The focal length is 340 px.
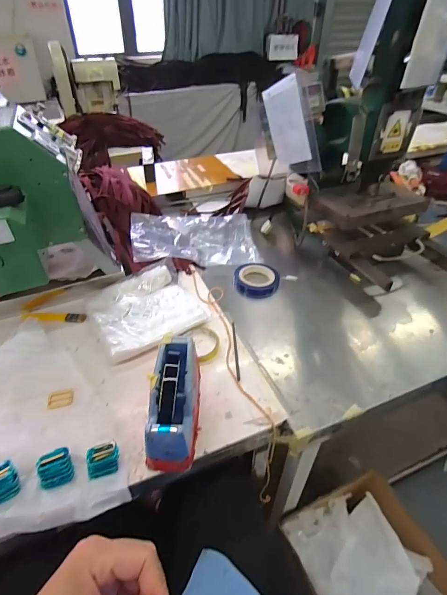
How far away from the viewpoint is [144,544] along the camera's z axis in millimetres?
293

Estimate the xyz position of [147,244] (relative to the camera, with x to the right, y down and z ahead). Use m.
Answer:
(-0.217, -0.153, 0.942)

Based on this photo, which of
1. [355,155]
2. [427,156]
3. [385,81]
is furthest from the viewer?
[427,156]

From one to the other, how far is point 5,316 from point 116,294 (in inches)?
10.71

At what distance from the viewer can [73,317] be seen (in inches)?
31.58

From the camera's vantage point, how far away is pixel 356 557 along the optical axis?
80.1cm

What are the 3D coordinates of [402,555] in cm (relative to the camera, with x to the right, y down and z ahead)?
(39.8, 57.5, 82.4)

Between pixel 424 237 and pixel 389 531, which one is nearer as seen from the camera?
pixel 389 531

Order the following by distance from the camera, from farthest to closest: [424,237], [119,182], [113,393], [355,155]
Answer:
[119,182]
[424,237]
[355,155]
[113,393]

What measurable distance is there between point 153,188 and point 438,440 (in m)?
1.381

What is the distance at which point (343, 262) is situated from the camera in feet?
3.140

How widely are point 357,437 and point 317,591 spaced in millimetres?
499

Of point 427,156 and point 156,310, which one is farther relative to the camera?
point 427,156

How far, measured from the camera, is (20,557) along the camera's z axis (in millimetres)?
529

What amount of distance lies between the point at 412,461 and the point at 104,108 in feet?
7.401

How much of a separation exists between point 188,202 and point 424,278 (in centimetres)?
81.7

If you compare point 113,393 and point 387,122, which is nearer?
point 113,393

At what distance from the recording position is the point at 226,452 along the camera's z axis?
0.585 m

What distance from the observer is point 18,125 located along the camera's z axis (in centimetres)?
61.1

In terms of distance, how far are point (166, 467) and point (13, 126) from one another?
26.07 inches

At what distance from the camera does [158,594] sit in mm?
281

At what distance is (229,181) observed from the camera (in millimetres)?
1271

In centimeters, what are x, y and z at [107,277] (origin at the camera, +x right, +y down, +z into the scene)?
(-30.3, -5.4, 85.6)
